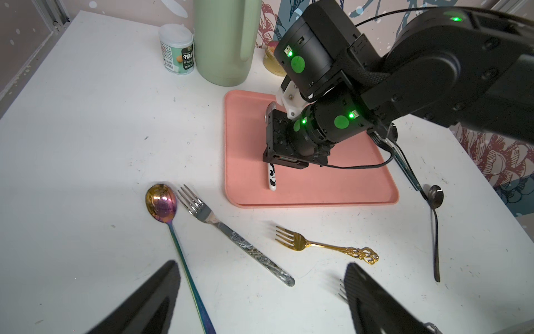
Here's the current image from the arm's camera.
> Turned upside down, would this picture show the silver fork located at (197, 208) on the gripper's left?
no
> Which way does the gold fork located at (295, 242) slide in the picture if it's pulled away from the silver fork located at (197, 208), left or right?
right
